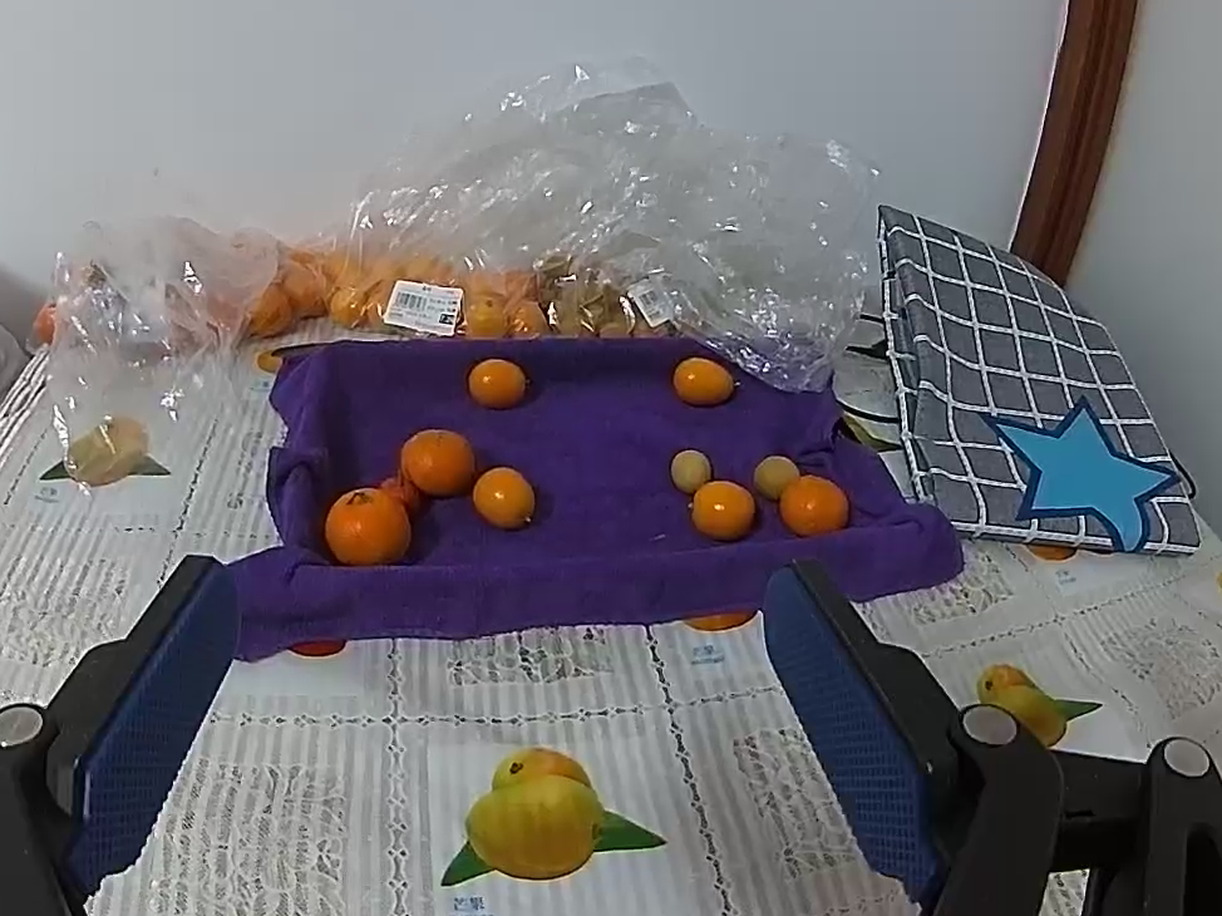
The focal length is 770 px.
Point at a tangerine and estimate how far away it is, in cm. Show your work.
Position in the image: (364, 522)
Opposite edges: (325, 527), (409, 527)
Apparent span = 409 - 325 = 84 px
Actual span ≈ 4.2 cm
Distance from the camera = focal length * actual span / apparent span = 770 * 4.2 / 84 = 38.5 cm
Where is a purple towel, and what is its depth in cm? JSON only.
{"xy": [622, 522], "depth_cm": 41.7}
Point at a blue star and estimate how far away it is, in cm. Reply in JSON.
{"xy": [1075, 466], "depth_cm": 42.8}
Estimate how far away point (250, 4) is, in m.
0.544
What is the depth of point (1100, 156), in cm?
59.3
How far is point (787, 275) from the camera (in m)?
0.529
